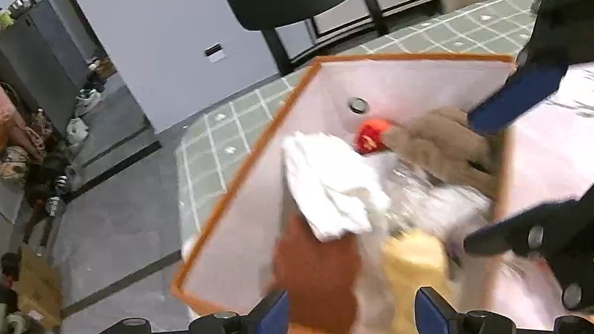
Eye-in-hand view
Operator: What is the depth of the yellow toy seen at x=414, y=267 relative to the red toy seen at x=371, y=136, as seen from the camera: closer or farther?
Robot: closer
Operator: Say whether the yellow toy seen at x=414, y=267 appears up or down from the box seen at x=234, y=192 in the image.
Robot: down
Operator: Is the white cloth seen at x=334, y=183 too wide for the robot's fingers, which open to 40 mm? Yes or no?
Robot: Yes.
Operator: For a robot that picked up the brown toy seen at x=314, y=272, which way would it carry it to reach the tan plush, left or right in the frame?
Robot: right
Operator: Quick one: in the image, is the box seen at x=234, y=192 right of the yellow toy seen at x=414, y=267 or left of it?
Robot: left
